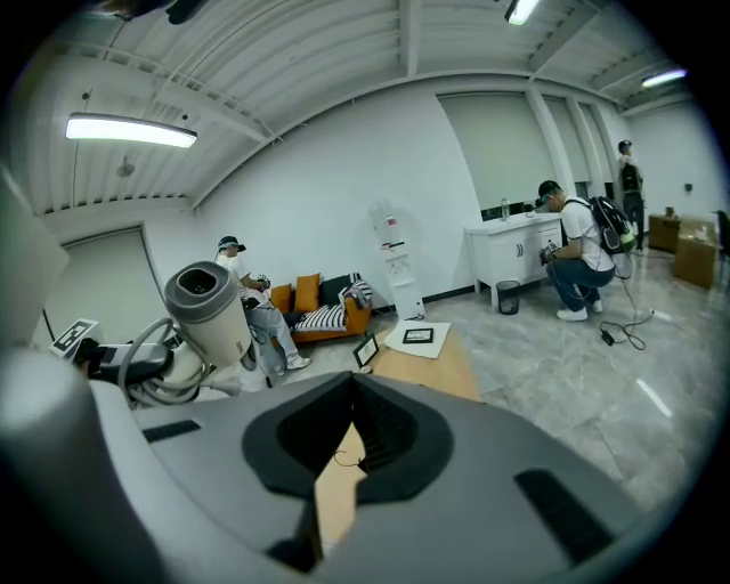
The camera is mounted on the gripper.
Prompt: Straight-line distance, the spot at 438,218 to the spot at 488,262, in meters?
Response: Best guess: 0.716 m.

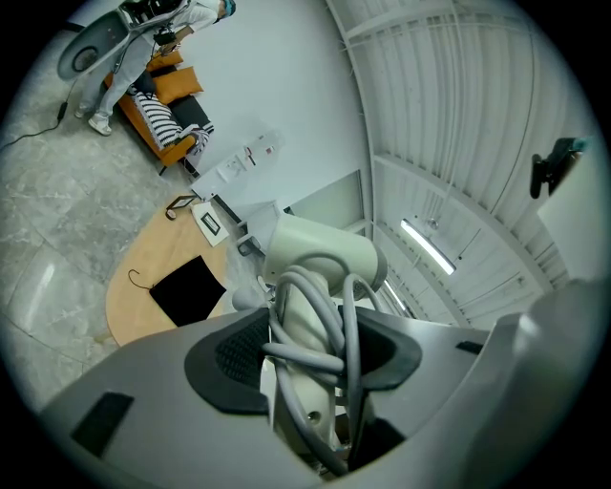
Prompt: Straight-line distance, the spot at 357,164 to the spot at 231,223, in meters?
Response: Best guess: 2.423 m.

